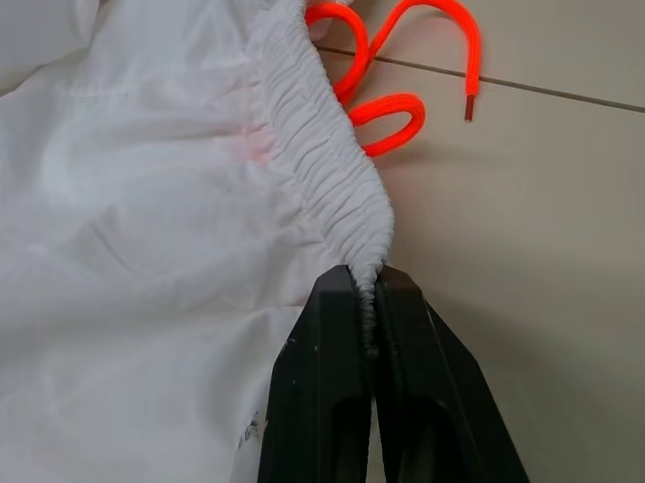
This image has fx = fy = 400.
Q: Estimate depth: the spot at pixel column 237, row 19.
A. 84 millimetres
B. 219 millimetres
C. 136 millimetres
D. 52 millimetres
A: C
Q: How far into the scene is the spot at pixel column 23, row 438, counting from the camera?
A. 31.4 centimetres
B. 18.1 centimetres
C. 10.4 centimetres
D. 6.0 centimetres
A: C
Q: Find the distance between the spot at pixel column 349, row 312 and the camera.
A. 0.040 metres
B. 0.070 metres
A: B
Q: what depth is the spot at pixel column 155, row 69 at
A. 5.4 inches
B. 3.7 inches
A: A
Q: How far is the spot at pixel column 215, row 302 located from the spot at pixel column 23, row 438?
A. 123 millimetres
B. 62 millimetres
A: B
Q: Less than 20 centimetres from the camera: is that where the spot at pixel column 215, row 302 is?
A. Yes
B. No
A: A
